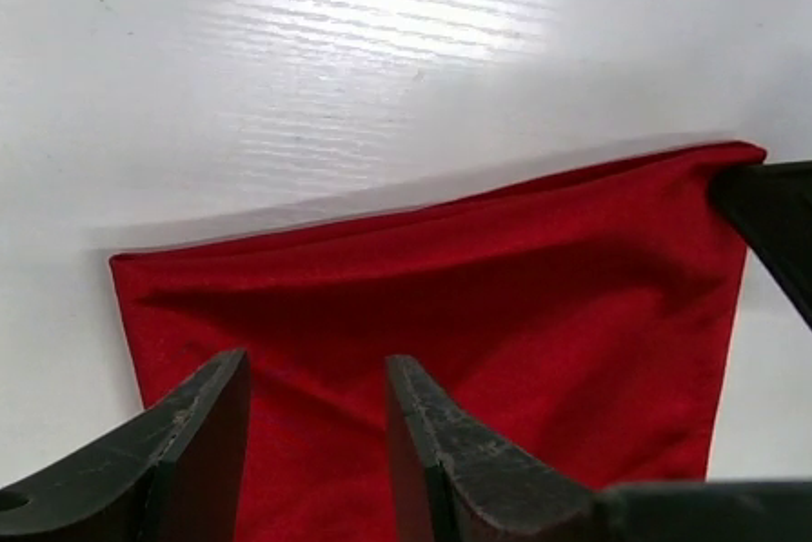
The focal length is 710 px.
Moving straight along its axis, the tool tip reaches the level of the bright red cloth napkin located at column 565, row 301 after 0.079m.
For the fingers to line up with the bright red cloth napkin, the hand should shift 0.088m right.
